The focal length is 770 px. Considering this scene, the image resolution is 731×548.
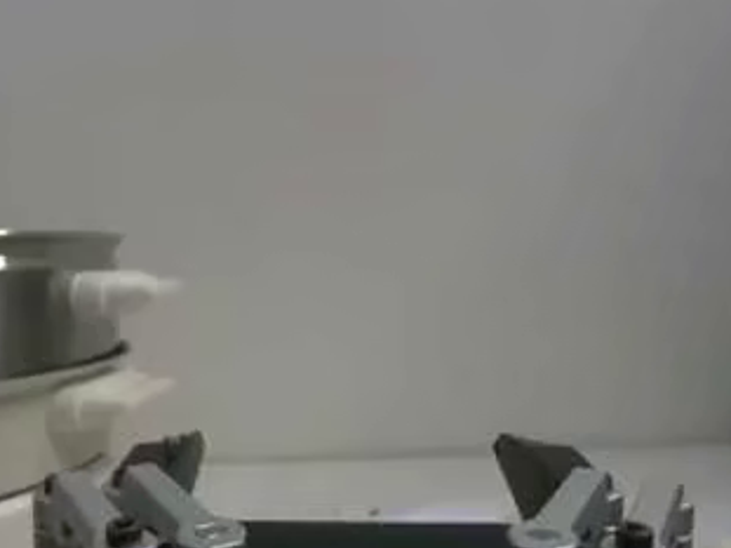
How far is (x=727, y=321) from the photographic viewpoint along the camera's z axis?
0.744 meters

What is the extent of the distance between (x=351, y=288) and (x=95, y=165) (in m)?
0.264

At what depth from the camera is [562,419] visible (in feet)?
2.454

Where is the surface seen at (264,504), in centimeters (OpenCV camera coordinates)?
(-8.4, 18.8, 62.7)

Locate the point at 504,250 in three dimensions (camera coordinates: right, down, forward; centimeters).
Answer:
(12.7, -2.2, 72.7)

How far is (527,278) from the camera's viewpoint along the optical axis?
73.1cm

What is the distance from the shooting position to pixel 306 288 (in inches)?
28.47

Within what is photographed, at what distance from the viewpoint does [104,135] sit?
69.5 centimetres

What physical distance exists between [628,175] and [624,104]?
64 mm

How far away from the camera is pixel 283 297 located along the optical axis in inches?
28.48

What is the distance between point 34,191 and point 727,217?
2.114 ft

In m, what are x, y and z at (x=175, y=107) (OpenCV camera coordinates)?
(-0.177, -0.154, 0.698)

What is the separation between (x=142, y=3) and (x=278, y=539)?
632 millimetres

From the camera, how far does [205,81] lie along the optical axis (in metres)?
0.698

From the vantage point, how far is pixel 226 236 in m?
0.715

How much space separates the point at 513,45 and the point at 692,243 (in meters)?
0.247

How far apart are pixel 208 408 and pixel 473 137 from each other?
356 mm

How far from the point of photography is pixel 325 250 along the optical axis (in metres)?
0.719
